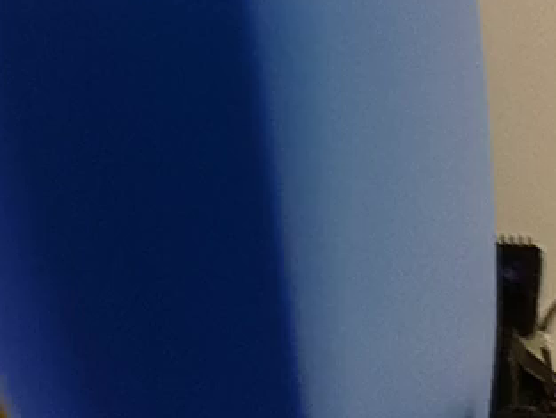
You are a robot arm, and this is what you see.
Query: Quick one: depth of point column 544, row 376 (cm)? Reply in plain English.
Result: Its depth is about 24.2 cm.
Query: How far from the camera would you say point column 539, row 136 is (cm)? Reply in plain English.
Result: Maybe 77.8 cm.
Query: Estimate depth: point column 546, row 241. Answer in cm. Reply in plain English.
Result: It's about 78.6 cm away.
Query: What's the z-distance of point column 528, row 11 from the camera (cm)? Reply in plain English.
Result: 76.6 cm, roughly.
